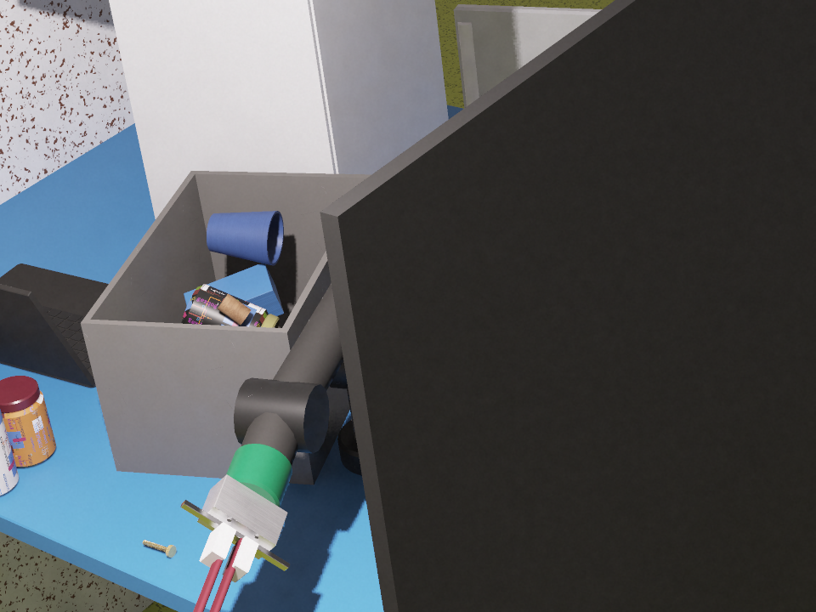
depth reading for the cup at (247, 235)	7.9 feet
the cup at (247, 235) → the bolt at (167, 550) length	1.4 feet
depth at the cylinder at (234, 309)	7.6 feet
